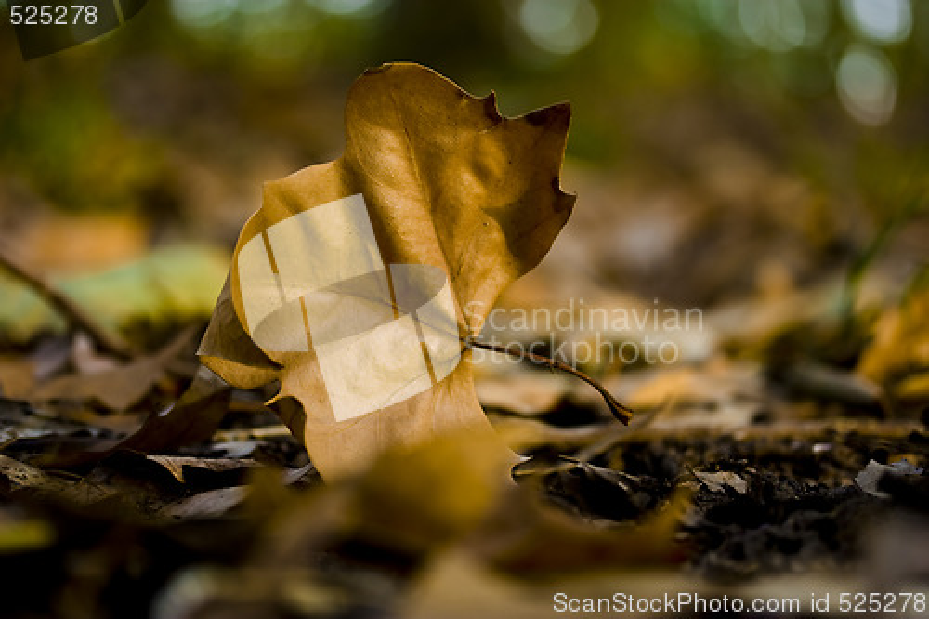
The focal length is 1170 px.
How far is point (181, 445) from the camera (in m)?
0.39
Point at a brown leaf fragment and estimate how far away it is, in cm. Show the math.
Position in the image: (389, 264)
Opposite edges: (288, 424), (493, 97)
Span in pixels = √((493 − 288)² + (424 − 97)²) = 386 px
Physical span ≈ 11.5 cm
Distance = focal length × physical span / span in pixels = 1170 × 11.5 / 386 = 34.9 cm
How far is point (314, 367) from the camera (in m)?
0.34
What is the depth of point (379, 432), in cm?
34.0
